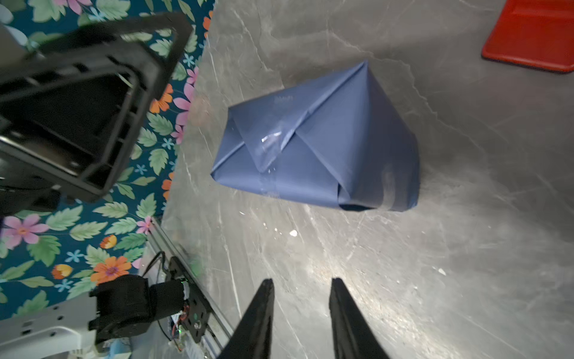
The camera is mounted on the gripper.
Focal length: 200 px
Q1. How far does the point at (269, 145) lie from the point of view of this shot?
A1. Close to 140 mm.

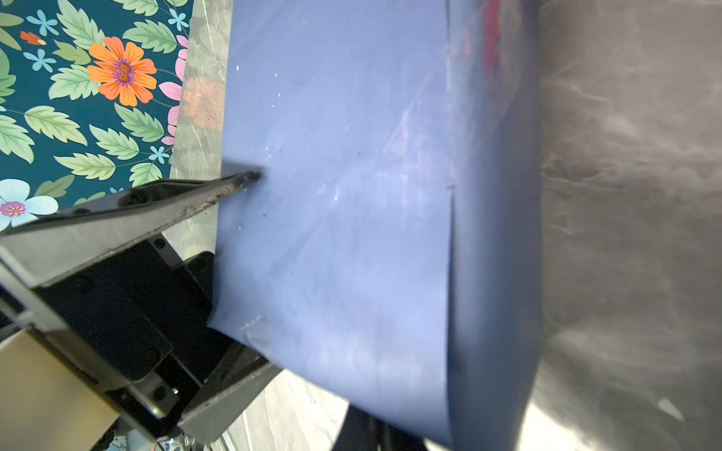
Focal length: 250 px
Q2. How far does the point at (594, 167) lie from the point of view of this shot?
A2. Close to 98 mm.

